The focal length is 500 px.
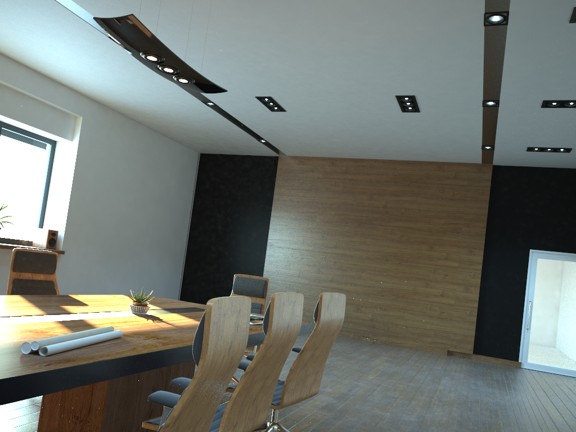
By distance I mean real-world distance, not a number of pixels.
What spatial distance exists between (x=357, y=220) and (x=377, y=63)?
4.87 meters

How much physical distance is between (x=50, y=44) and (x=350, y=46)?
392 centimetres

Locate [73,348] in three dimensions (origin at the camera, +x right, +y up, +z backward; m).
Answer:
(-0.87, -0.45, -2.04)

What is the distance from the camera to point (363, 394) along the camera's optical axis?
17.6ft

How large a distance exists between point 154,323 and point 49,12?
4286 mm

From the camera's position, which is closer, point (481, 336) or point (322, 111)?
point (322, 111)

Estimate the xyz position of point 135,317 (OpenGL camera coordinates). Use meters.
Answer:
(-0.99, -0.51, -3.24)

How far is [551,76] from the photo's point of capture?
5497 millimetres

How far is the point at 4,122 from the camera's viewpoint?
7702 mm

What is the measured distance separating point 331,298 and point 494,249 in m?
7.22

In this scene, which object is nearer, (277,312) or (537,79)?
(277,312)

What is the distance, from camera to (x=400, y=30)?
492 cm

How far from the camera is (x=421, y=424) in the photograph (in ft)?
14.8

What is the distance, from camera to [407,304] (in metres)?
9.78

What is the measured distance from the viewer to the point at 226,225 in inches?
453

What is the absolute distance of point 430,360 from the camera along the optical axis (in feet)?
27.7

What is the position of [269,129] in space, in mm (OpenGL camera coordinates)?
(-334, 1999, -9105)

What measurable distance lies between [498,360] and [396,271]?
96.1 inches

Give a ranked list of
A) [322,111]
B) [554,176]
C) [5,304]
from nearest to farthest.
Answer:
[5,304] → [322,111] → [554,176]

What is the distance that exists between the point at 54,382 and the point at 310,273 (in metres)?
8.95

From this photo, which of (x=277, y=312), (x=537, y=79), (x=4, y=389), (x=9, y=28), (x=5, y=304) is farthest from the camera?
(x=9, y=28)

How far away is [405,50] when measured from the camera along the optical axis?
17.5 ft

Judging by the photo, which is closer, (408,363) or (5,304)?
(5,304)
